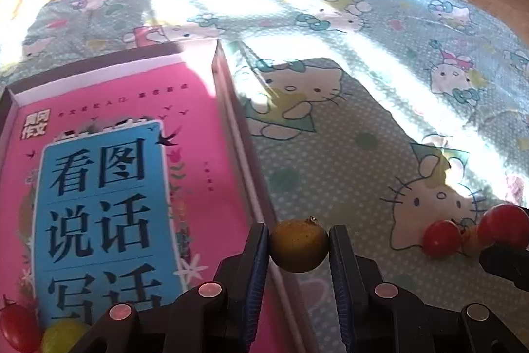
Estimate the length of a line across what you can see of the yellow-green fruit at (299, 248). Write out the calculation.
Actual size ≈ 2.2 cm
Endpoints: (295, 219), (303, 273)
Size in pixels = √((303 − 295)² + (273 − 219)²) = 55 px
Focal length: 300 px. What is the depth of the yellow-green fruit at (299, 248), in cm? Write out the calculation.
Depth = focal length × actual size ÷ size in pixels = 300 × 2.2 ÷ 55 = 12.0 cm
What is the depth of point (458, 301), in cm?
17.2
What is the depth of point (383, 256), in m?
0.190
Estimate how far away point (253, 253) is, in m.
0.097
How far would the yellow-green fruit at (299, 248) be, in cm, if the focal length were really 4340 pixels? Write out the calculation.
Depth = focal length × actual size ÷ size in pixels = 4340 × 2.2 ÷ 55 = 173.6 cm
